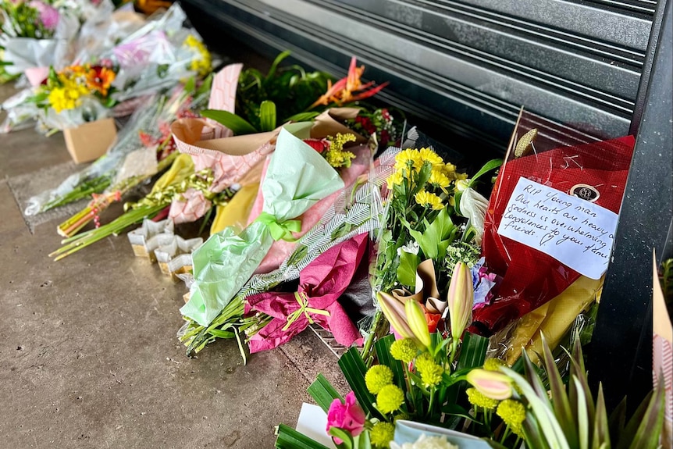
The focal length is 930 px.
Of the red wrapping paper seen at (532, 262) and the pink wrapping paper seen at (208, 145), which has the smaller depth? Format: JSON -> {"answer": "red wrapping paper"}
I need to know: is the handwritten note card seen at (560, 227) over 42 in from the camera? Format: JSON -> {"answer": true}
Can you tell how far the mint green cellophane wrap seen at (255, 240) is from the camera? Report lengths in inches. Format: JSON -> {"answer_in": 75.1}
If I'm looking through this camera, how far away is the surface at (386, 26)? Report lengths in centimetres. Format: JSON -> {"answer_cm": 236.1}
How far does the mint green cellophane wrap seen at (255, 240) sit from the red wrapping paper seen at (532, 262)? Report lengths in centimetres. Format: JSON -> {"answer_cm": 57.3}
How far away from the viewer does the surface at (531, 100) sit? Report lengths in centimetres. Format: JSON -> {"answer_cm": 204.0}
